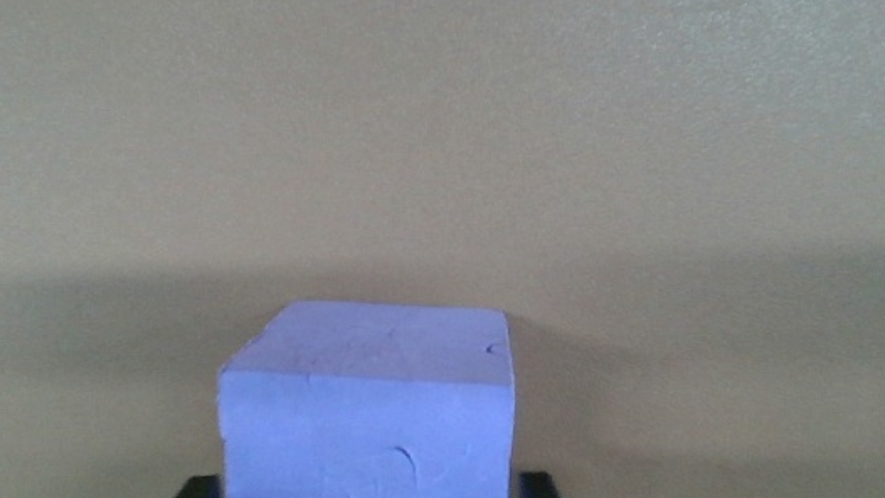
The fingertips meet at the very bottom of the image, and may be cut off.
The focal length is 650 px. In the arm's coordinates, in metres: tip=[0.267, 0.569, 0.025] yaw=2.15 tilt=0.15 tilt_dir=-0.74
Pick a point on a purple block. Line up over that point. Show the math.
Purple block: at (369, 473)
Where the gripper would land: (371, 493)
Offset right in the image ≈ 0.006 m
Offset up in the image ≈ 0.021 m
Image right, in the arm's axes = (cos(yaw), sin(yaw)) = (cos(2.15), sin(2.15)) = (-0.547, 0.837)
Image up, in the arm's axes = (-sin(yaw), cos(yaw)) = (-0.837, -0.547)
Move = offset right · image right + offset up · image up = 0.006 · (-0.547, 0.837) + 0.021 · (-0.837, -0.547) = (-0.021, -0.006) m
Target = tip + move = (0.267, 0.569) + (-0.021, -0.006) = (0.246, 0.563) m
Distance to move = √((-0.021)² + (-0.006)²) = 0.022 m
Lined up already (within 0.02 m)? 0.022 ≥ 0.02, so no
